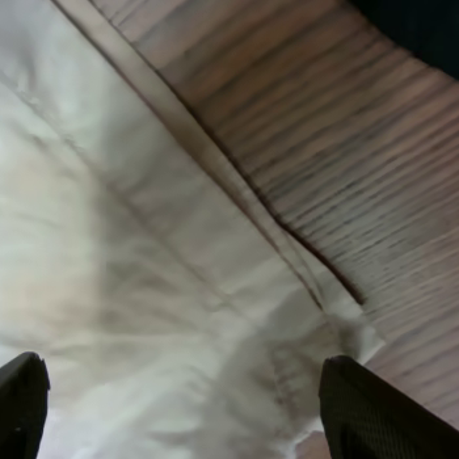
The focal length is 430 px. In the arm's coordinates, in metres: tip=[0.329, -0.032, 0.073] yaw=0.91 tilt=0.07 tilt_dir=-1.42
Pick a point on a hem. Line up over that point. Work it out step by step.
Hem: at (215, 175)
Spot straight below the gripper: (193, 214)
Offset right in the picture ≈ 0.009 m
Offset up in the picture ≈ 0.017 m
Picture right, in the arm's axes = (cos(yaw), sin(yaw)) = (cos(0.91), sin(0.91)) = (0.614, 0.790)
Picture up, in the arm's axes = (-sin(yaw), cos(yaw)) = (-0.790, 0.614)
Move = offset right * picture right + offset up * picture up = 0.009 * (0.614, 0.790) + 0.017 * (-0.790, 0.614) = (-0.008, 0.018) m
Goal = tip + move = (0.329, -0.032) + (-0.008, 0.018) = (0.321, -0.014) m
Length of the move = sqrt((-0.008)^2 + 0.018^2) = 0.01970 m
Lined up to begin with (within 0.02 m)? 0.01970 < 0.02, so yes
